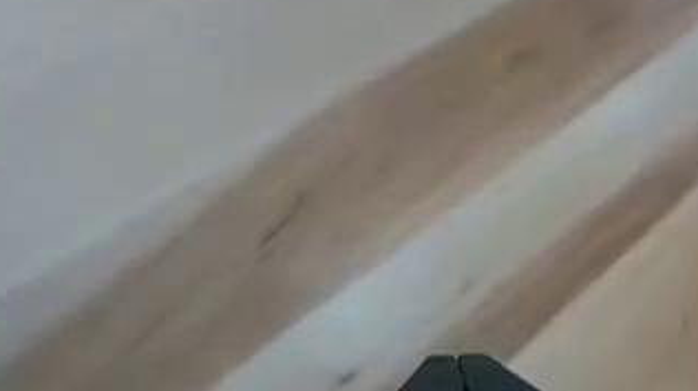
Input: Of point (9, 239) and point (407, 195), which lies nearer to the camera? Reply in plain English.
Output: Point (9, 239), by the look of it.
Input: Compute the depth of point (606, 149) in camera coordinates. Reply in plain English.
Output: Estimated at 0.231 m.
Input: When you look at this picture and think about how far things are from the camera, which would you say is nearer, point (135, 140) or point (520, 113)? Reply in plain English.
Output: Point (135, 140) is closer.
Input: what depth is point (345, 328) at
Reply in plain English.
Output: It's roughly 0.184 m from the lens.
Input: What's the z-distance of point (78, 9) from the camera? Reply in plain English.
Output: Roughly 0.191 m from the viewpoint.
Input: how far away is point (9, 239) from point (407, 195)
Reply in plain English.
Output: About 0.100 m, straight-line.
